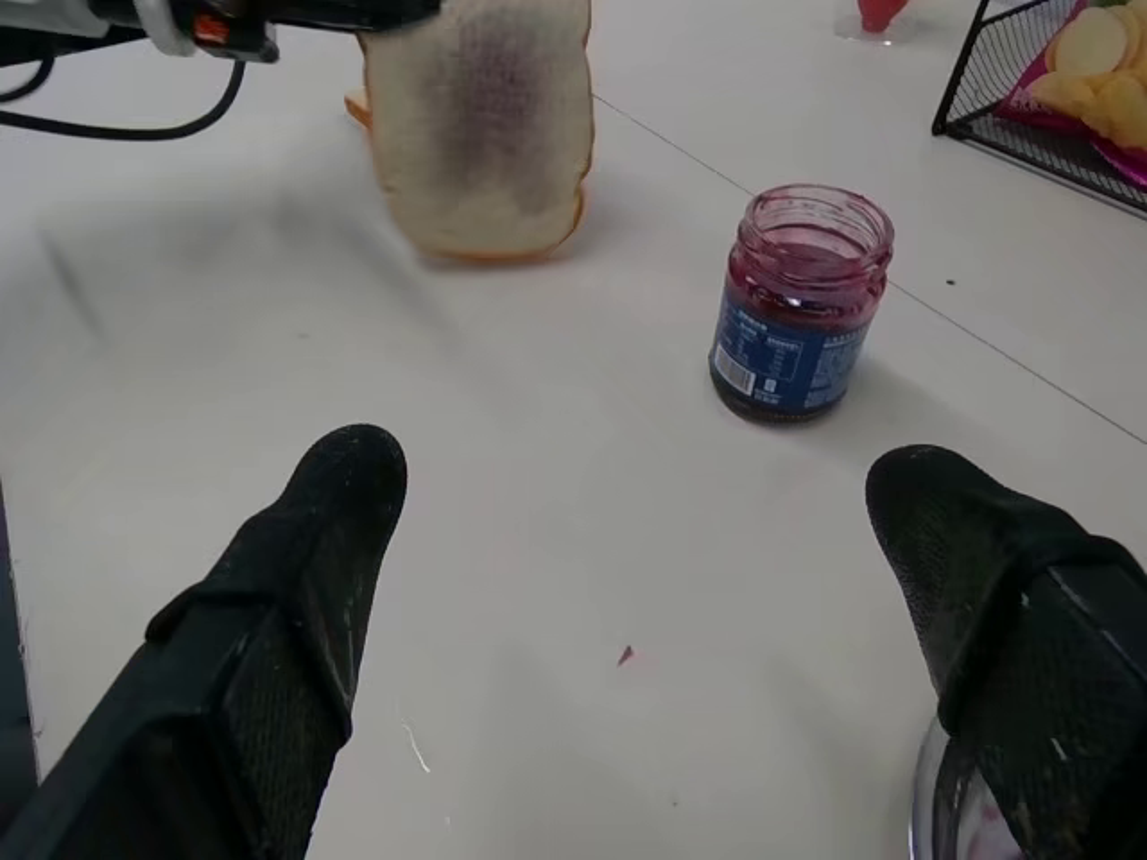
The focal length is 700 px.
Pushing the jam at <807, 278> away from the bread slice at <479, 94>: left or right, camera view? Right
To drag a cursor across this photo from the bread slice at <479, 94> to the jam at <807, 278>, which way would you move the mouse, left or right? Right
